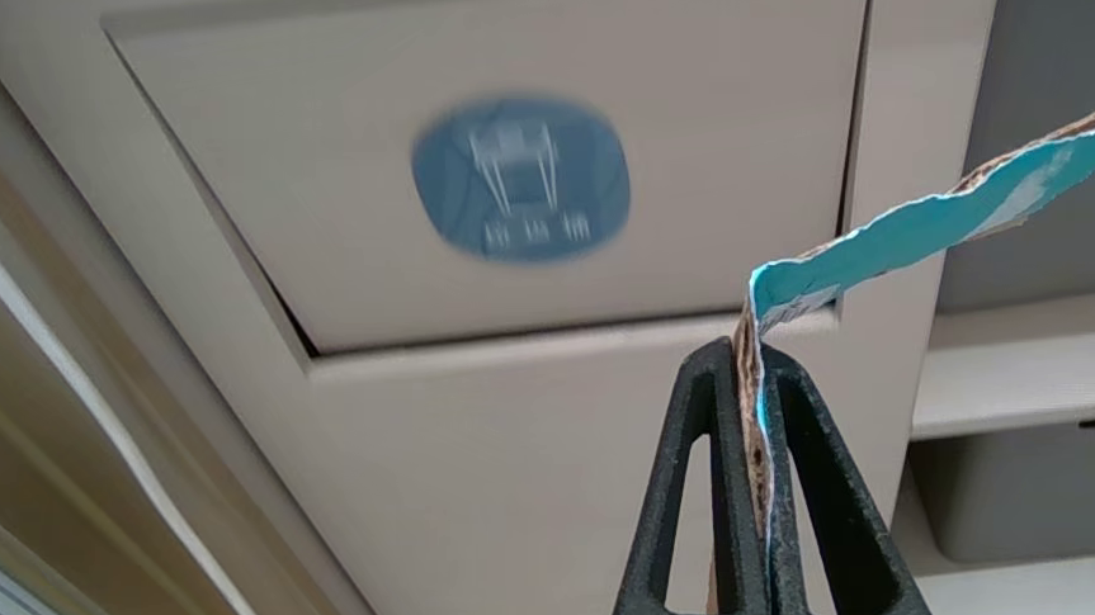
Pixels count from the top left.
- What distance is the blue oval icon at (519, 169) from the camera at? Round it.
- About 38 cm.
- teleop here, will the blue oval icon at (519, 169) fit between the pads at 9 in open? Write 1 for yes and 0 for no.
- 1
